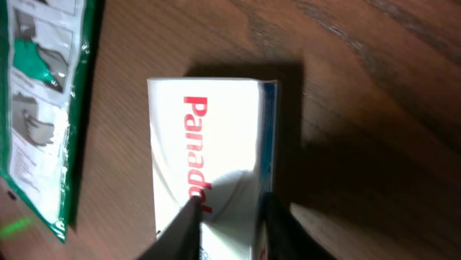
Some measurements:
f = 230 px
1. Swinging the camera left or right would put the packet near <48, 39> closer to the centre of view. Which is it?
left
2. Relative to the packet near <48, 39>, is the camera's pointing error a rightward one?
yes
